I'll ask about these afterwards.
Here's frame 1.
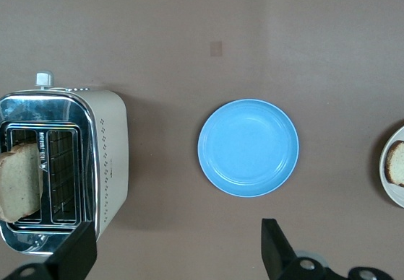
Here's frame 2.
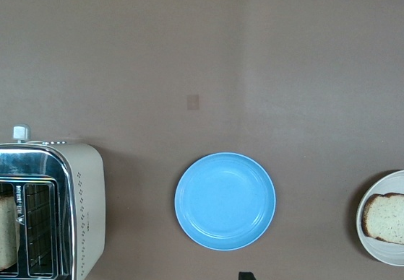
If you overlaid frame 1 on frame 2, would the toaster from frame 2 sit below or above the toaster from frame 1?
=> Below
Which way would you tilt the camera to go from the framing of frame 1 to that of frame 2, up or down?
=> Up
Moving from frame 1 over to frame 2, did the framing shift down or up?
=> Up
